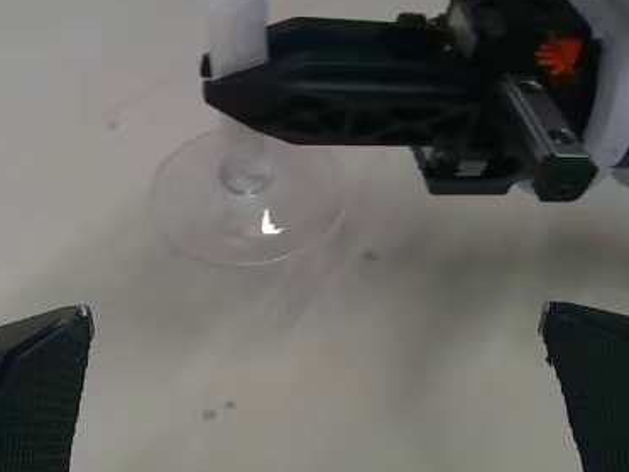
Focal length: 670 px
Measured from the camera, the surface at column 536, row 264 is 27.6 cm away.
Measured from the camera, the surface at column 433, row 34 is 19.9 cm away.
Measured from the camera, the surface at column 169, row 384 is 20.8 cm away.
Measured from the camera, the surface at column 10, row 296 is 22.8 cm away.
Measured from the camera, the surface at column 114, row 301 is 23.3 cm away.
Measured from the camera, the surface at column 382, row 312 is 24.4 cm away.
